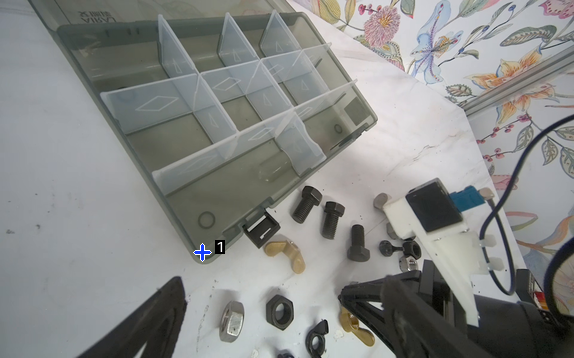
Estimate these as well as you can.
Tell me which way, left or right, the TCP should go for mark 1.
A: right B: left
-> B
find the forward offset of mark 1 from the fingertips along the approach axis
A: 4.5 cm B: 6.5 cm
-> A
